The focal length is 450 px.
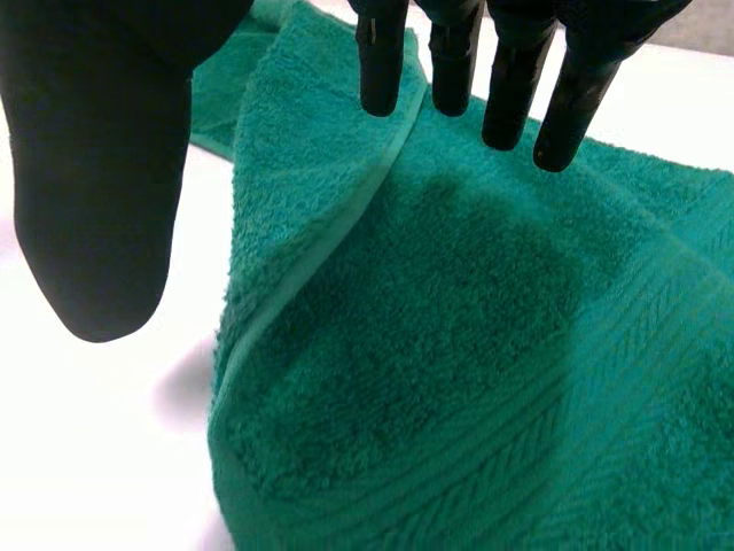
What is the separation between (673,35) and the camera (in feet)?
2.013

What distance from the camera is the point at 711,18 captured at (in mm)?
588

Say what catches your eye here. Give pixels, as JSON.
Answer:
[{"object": "green terry towel", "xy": [460, 344]}]

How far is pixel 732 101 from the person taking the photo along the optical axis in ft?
1.639

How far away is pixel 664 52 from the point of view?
59.5 cm

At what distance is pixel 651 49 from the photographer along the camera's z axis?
1.971 ft

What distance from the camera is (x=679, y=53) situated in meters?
0.594
